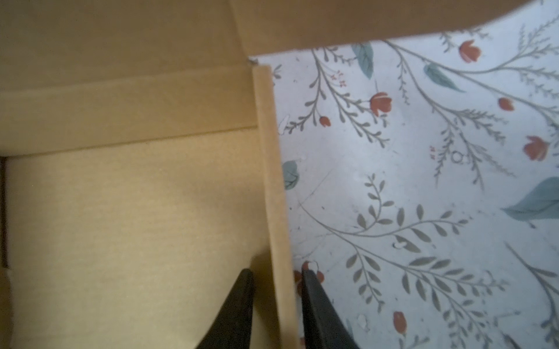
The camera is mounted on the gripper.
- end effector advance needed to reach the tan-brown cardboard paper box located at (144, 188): 1.0 inches
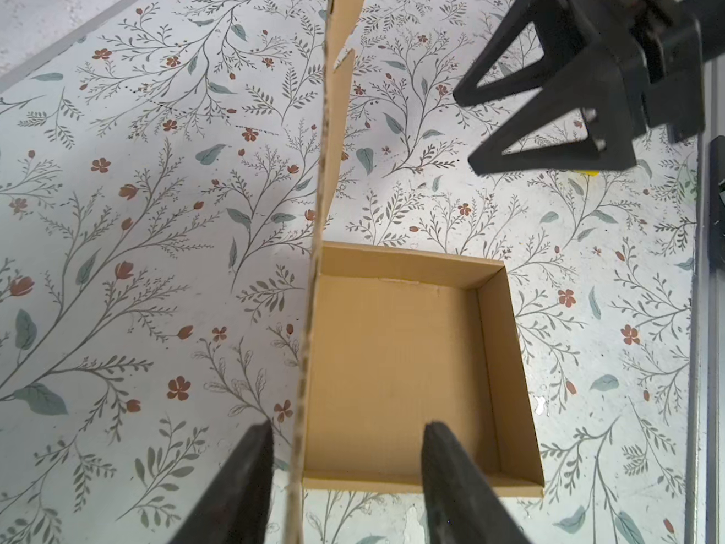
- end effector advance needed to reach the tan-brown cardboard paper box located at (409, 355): 6.4 inches
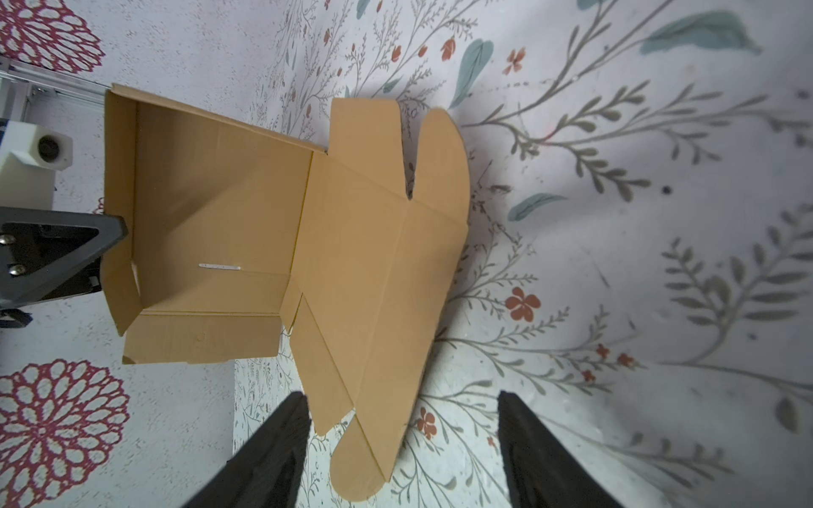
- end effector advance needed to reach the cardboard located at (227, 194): 8.4 inches
